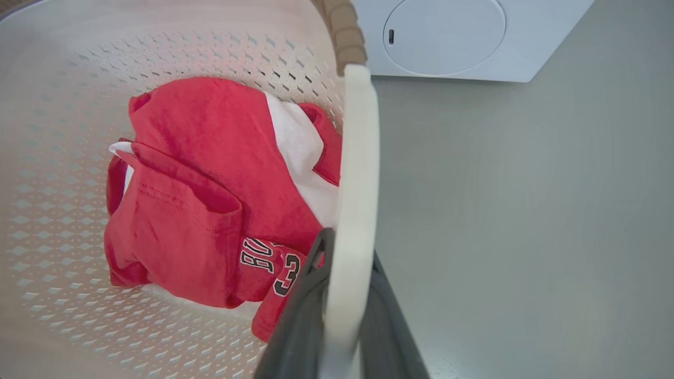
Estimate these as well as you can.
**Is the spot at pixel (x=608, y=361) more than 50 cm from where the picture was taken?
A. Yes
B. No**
B

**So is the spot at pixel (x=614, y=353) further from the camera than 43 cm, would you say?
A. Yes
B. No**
B

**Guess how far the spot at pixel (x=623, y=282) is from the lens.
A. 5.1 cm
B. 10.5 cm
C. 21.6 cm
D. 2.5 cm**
C

